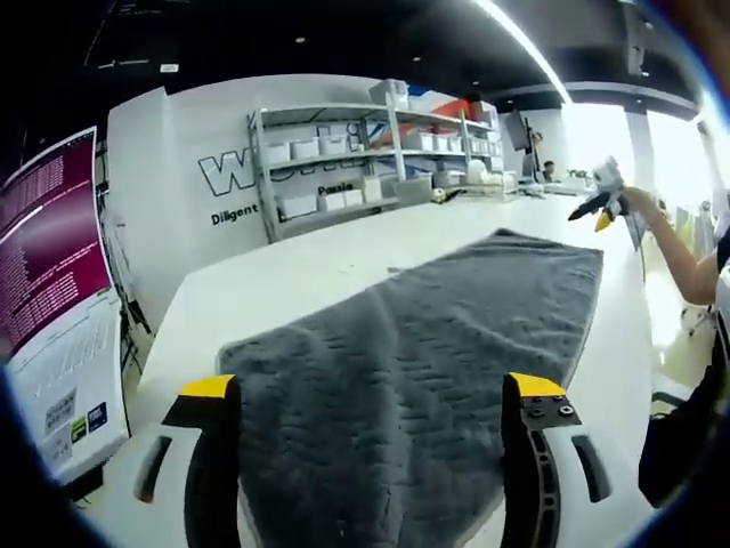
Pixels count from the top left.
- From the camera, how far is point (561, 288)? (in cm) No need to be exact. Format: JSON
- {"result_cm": 29}
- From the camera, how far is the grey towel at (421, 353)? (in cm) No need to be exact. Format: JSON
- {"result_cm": 24}
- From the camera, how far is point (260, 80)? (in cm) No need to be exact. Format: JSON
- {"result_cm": 195}
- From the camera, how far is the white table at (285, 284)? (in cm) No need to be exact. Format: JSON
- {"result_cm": 50}
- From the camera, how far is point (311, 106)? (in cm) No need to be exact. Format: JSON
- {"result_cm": 191}
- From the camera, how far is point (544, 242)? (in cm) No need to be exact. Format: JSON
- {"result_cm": 47}
